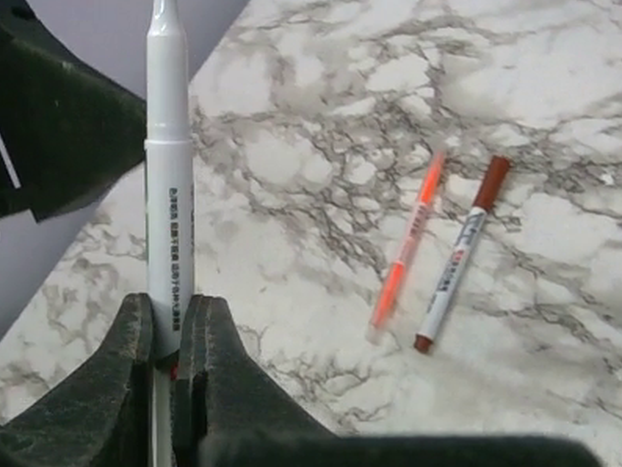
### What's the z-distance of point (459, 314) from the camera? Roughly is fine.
17 inches

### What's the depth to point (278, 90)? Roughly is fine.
26 inches

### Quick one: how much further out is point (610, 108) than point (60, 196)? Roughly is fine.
10 inches

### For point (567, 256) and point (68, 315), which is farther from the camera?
point (68, 315)

